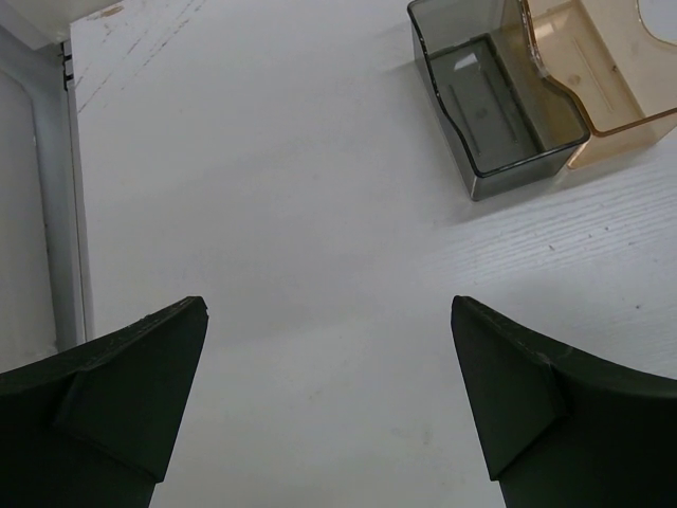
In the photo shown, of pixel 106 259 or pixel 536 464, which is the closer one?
pixel 536 464

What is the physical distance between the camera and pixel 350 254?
0.36 metres

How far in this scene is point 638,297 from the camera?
1.001ft

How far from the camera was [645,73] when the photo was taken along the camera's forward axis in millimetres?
339

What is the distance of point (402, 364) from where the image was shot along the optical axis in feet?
1.08

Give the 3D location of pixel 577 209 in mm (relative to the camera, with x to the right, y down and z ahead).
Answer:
(188, -41, 328)

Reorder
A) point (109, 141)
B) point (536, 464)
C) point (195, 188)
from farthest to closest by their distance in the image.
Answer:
1. point (109, 141)
2. point (195, 188)
3. point (536, 464)

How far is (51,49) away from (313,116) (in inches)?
15.56

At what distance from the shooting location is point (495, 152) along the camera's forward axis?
351 mm

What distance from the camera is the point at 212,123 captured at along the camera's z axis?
41.9 cm

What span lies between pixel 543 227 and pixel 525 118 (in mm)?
97

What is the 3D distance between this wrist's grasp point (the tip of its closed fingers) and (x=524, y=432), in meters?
0.08

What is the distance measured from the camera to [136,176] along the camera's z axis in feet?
1.40

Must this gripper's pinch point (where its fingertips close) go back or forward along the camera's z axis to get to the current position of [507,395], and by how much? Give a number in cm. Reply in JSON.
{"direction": "back", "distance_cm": 4.9}

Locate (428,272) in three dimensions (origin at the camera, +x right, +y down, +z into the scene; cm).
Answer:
(7.2, 1.0, 34.2)

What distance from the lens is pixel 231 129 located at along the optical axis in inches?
16.24

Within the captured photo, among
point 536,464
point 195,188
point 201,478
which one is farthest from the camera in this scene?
point 195,188

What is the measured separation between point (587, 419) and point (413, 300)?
273mm

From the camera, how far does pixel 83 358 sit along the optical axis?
91 millimetres

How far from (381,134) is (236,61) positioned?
0.18 m

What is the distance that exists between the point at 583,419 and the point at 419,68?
0.37 meters

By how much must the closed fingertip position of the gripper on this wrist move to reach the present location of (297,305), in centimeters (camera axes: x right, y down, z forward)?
(-3.2, 2.3, 21.0)

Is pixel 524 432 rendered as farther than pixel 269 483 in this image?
No

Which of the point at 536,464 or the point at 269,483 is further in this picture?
the point at 269,483

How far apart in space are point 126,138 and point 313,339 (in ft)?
0.98

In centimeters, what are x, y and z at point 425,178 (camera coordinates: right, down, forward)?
(7.3, -7.1, 36.0)

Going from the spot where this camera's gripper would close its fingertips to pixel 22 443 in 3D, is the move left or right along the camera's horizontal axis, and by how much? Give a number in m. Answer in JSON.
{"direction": "left", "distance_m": 0.046}
